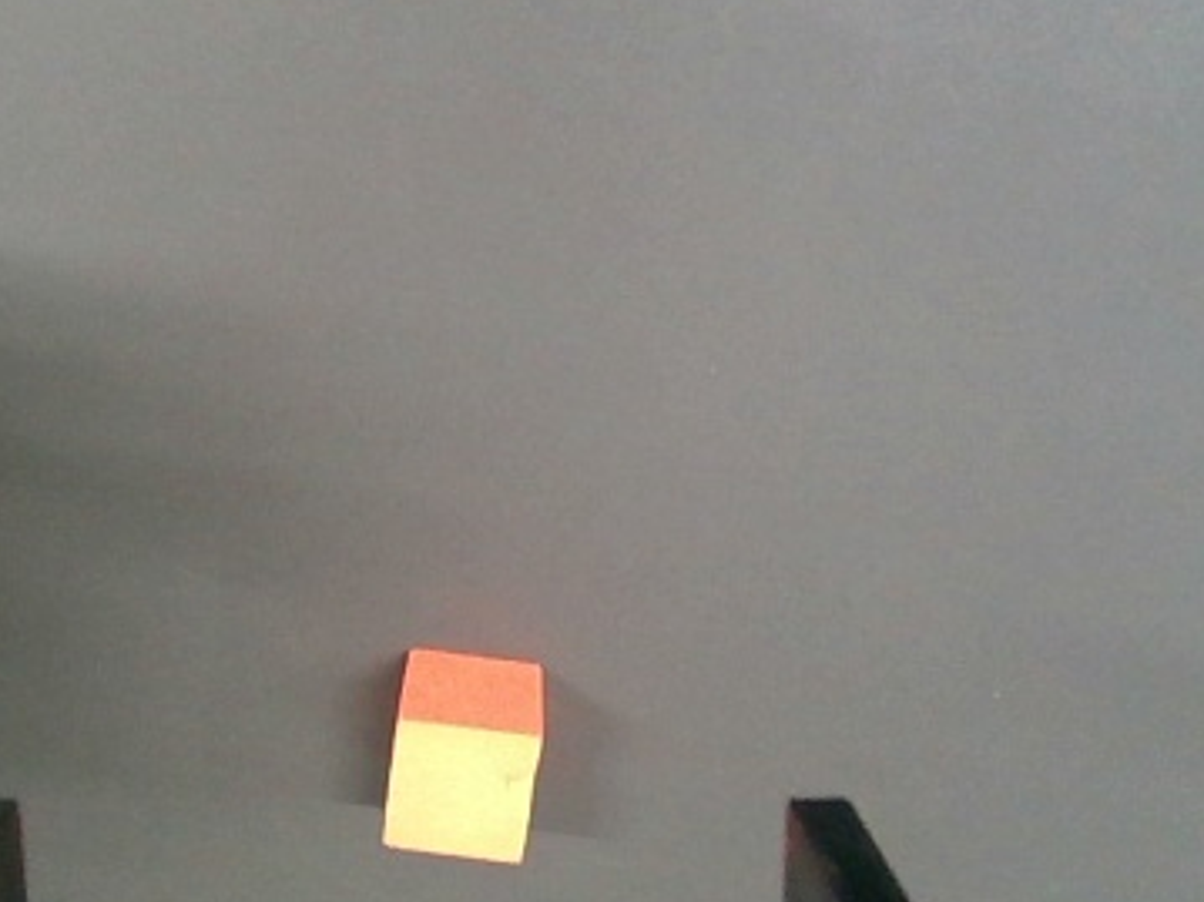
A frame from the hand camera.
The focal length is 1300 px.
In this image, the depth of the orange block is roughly 54.6 cm.
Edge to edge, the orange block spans 5.8 cm.
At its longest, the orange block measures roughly 8.4 cm.
